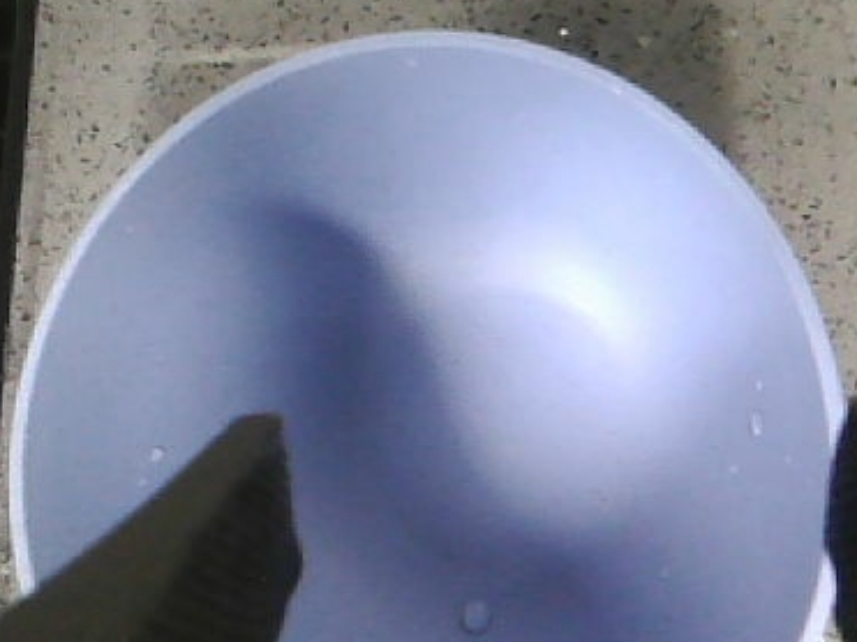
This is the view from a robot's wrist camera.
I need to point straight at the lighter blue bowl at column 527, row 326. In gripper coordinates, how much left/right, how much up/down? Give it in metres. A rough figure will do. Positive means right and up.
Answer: -0.01, -0.05
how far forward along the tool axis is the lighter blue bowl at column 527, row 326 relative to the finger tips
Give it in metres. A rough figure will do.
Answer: 0.13
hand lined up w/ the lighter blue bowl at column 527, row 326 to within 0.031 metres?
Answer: no
